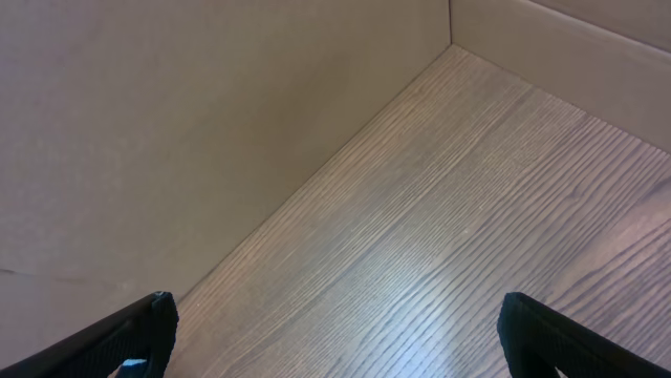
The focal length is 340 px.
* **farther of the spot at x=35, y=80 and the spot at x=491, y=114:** The spot at x=491, y=114.
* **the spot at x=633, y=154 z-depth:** 44.9 cm.
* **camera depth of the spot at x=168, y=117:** 36.9 cm.
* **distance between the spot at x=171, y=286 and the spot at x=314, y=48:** 43.4 cm.
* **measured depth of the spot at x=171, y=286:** 55.7 cm.
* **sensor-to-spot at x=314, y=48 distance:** 43.1 cm.
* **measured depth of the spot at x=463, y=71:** 58.5 cm.
